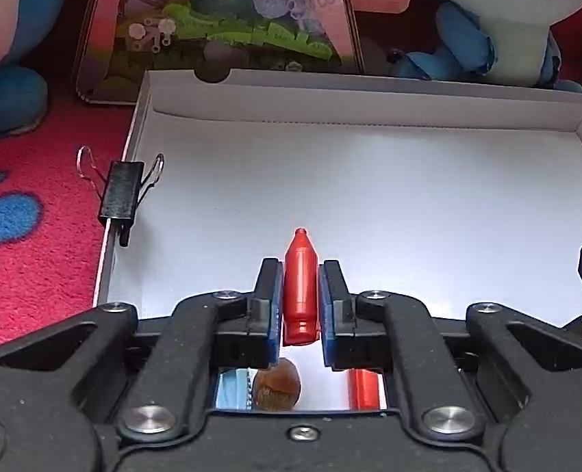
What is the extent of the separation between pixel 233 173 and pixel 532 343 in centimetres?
19.8

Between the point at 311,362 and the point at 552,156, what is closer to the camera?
the point at 311,362

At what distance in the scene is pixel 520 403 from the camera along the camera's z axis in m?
0.069

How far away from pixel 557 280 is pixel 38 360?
0.799 feet

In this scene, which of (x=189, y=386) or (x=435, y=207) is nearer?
(x=189, y=386)

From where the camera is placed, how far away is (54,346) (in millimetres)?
85

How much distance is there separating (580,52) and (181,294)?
1.214 ft

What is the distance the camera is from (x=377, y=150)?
0.937ft

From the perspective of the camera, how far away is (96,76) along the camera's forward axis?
277mm

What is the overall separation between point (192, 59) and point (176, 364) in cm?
23.6

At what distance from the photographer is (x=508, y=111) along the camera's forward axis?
301 mm

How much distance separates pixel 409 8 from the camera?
29.1cm

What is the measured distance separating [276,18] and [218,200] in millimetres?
107

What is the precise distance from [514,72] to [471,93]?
3.8 centimetres

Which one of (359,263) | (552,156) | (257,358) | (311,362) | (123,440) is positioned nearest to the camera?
(123,440)

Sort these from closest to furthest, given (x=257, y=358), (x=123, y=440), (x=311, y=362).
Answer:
(x=123, y=440) → (x=257, y=358) → (x=311, y=362)

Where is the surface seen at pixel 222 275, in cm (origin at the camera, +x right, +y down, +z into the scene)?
(-3.0, 1.8, 22.4)

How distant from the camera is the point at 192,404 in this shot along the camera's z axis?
0.068 m

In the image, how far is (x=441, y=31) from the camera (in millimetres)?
293

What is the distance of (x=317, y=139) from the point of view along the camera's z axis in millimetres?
285

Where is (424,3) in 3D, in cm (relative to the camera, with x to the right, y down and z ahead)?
(8.5, -14.5, 28.9)

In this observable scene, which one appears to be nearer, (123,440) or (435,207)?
(123,440)

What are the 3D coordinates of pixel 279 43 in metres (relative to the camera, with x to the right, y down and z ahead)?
(-0.007, -0.109, 0.275)
